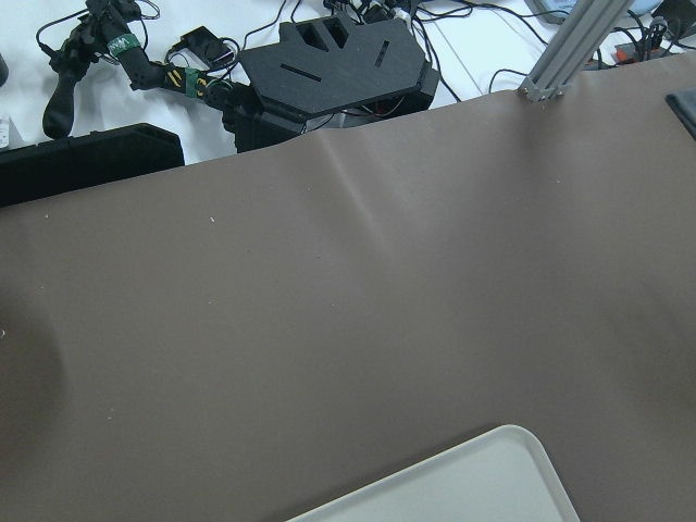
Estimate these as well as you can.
What distance separates pixel (332,207) from the camera? Tell me briefly.
Answer: Depth: 580 mm.
Report the depth value at pixel (375,353). Tell me briefly.
Answer: 514 mm.
I'd like to know the distance between pixel (375,353) and pixel (332,207). Tell me briefly.
Answer: approx 176 mm
From the camera's viewpoint, is pixel (301,501) closer in than pixel (188,261)? Return a boolean.
Answer: true
What's the depth of pixel (346,355) in this frame? Tell me briefly.
Answer: Around 508 mm.
Which has more distance from the camera: pixel (396,137) or pixel (449,498)? Tell me briefly.
Answer: It would be pixel (396,137).
Judging from the image, how far is pixel (449,498) from pixel (396,137)? Tell me briefly.
Answer: Looks like 418 mm.
Estimate the distance that separates pixel (346,355) and pixel (188,261). Tell me briefly.
Answer: Close to 187 mm.
